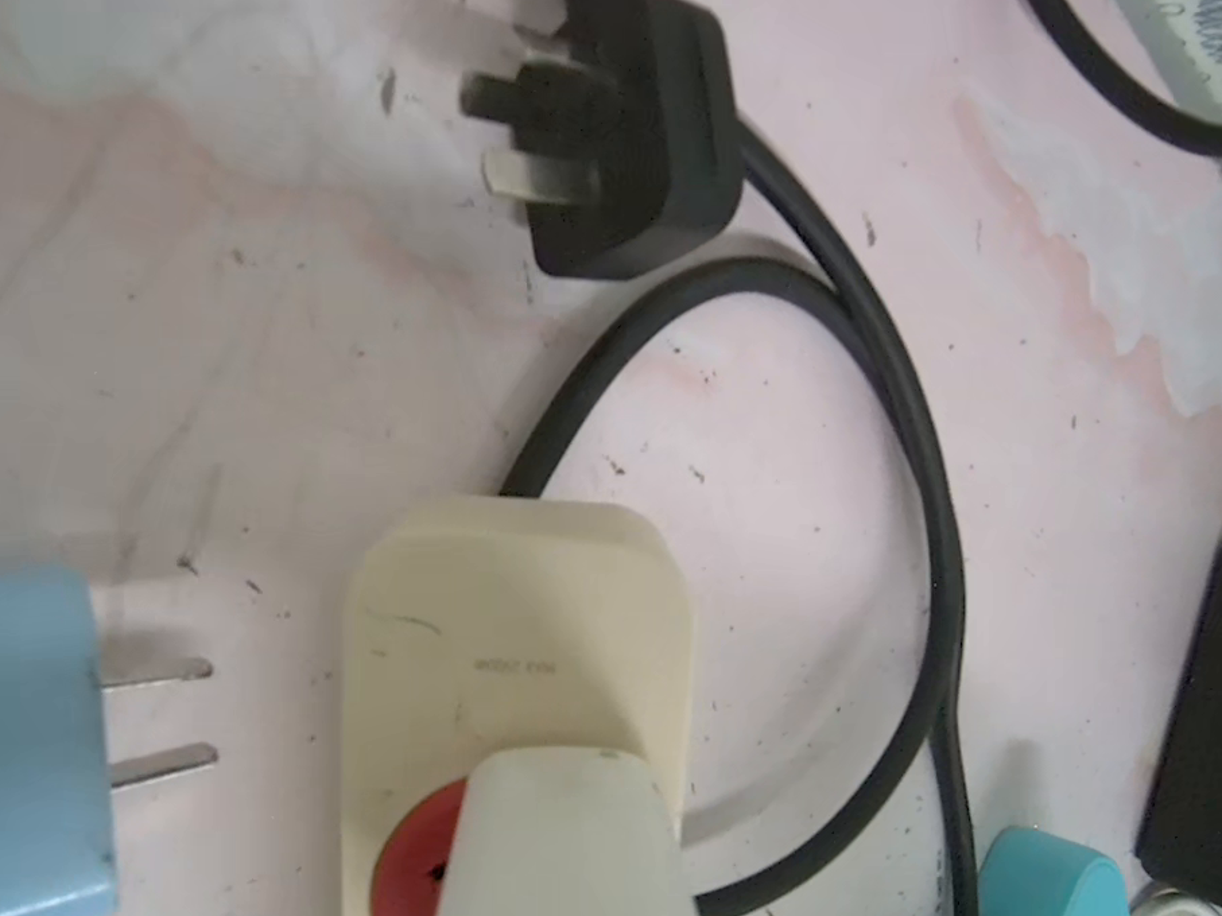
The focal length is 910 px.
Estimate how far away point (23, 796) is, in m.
0.101
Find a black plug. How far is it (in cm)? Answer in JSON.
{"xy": [621, 170], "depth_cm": 13.4}
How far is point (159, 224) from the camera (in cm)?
12.4
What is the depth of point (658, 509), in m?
0.184
